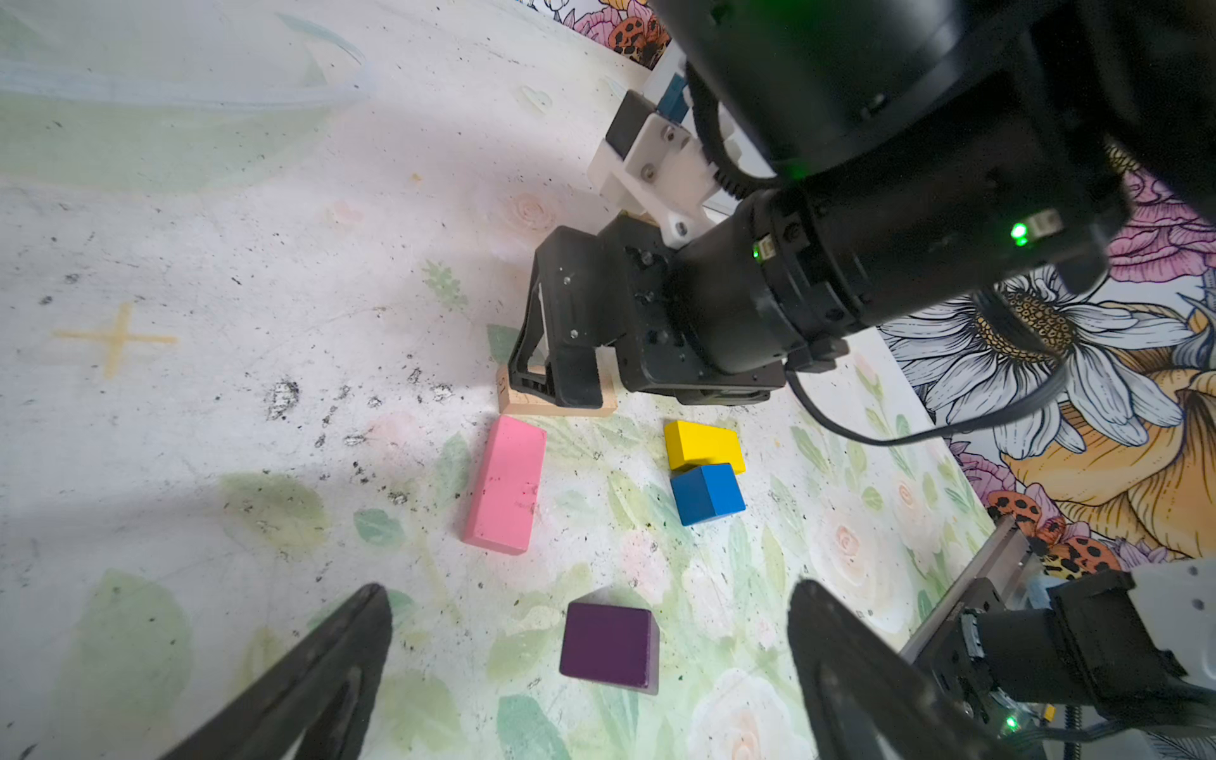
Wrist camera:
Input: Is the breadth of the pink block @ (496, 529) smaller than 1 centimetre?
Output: no
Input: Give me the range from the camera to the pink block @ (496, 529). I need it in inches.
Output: About 8 inches.
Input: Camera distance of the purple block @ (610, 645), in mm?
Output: Close to 200 millimetres.
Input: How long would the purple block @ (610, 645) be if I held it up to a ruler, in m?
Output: Around 0.05 metres long.
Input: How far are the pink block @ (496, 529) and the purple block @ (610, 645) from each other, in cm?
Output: ~7 centimetres
